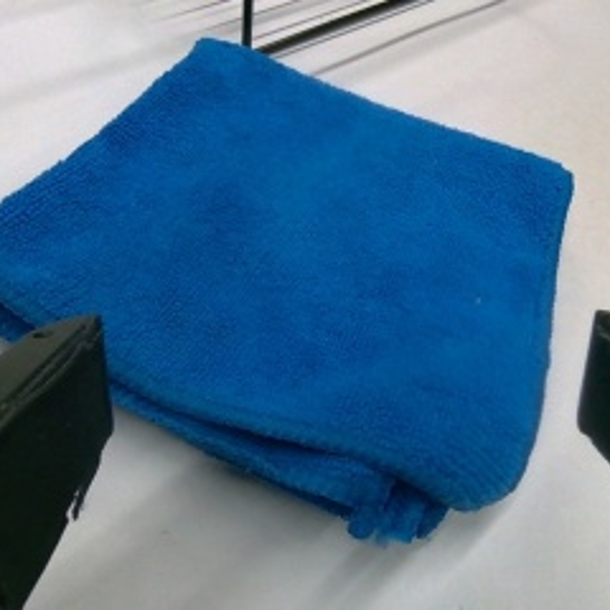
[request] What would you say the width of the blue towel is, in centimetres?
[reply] 15.8
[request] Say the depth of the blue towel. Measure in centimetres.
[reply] 17.3
